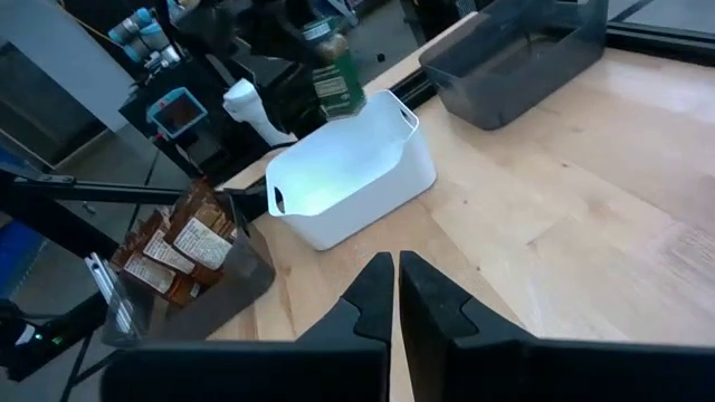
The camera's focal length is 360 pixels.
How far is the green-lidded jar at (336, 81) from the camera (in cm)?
38.6
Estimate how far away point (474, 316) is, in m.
0.066
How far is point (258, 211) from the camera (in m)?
0.571
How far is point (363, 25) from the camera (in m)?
3.501
